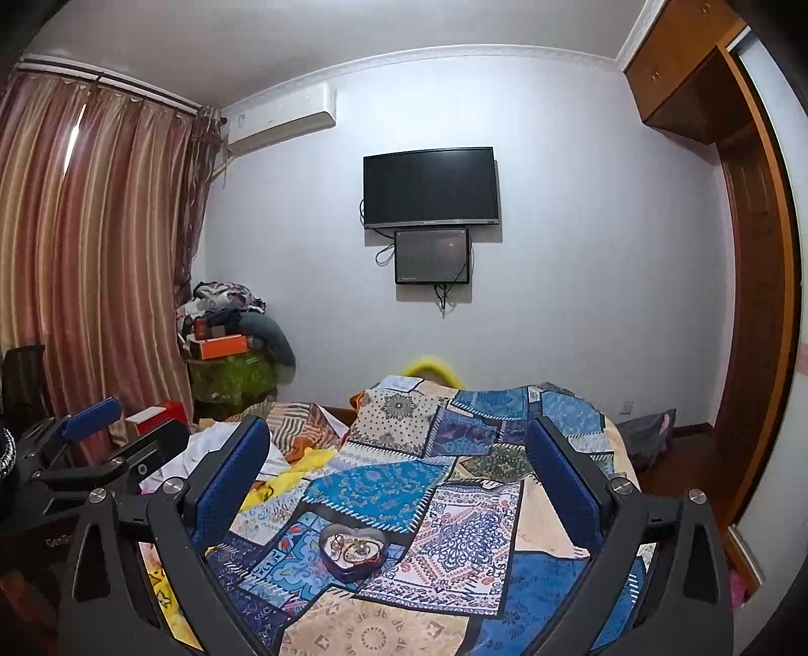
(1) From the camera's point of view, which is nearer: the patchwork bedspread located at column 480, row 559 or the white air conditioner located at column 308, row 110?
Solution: The patchwork bedspread
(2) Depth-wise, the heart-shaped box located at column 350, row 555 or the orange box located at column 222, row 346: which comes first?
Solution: The heart-shaped box
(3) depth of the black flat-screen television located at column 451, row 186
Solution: 149.0 cm
